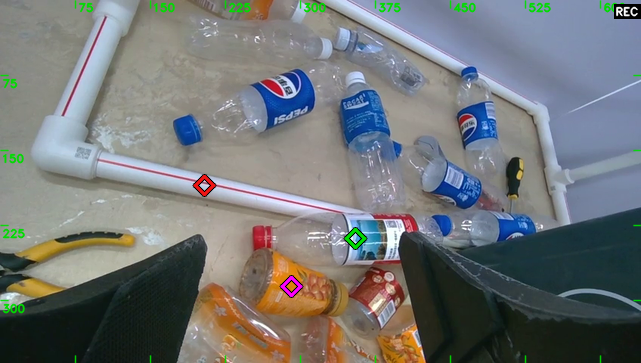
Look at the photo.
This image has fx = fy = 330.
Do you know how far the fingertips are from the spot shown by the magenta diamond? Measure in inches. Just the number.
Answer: 7.3
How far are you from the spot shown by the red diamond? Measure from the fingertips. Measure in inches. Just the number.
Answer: 9.2
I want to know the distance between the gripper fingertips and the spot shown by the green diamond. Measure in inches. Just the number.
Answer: 8.9
